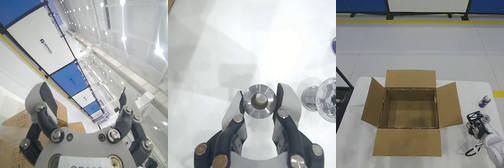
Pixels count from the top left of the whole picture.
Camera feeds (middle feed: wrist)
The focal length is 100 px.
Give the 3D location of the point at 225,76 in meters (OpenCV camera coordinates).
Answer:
(-0.046, -0.010, 0.179)

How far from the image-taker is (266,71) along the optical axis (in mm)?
176

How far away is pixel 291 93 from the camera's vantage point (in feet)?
0.325

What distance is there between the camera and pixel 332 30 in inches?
6.86

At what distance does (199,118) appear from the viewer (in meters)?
0.177

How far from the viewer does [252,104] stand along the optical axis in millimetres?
107

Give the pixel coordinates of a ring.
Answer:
[258,113]

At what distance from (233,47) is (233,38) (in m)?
0.017

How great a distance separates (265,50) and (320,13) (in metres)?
0.133

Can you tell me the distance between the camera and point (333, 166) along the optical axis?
160 millimetres

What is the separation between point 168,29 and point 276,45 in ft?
0.623

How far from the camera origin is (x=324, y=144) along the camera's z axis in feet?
0.536

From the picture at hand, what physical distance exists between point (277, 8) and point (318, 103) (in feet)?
0.579

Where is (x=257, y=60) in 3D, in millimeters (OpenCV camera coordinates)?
(8, -39, 178)

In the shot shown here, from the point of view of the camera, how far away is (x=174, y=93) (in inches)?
7.14
